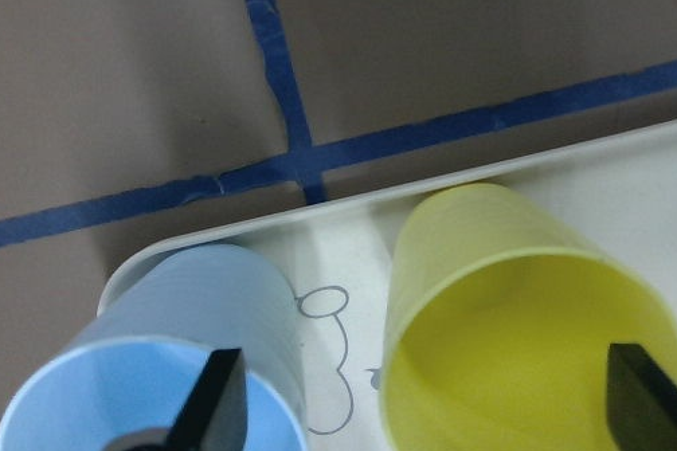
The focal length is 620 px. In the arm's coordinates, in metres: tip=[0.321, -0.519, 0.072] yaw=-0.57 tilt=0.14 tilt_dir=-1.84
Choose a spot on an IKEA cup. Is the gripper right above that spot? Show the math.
IKEA cup: pixel (509, 308)
Where the gripper would land: (399, 246)
Offset right in the image ~ 0.037 m
Offset up in the image ~ -0.015 m
Image right, in the arm's axes = (cos(yaw), sin(yaw)) = (cos(-0.57), sin(-0.57)) = (0.842, -0.540)
Image up, in the arm's axes = (-sin(yaw), cos(yaw)) = (0.540, 0.842)
Move = offset right * image right + offset up * image up = 0.037 * (0.842, -0.540) + (-0.015) * (0.540, 0.842) = (0.023, -0.033) m
Goal = tip + move = (0.321, -0.519) + (0.023, -0.033) = (0.344, -0.552) m
Length of the move = sqrt(0.023**2 + (-0.033)**2) = 0.040 m
Lined up (within 0.02 m)? 0.040 >= 0.02, so no
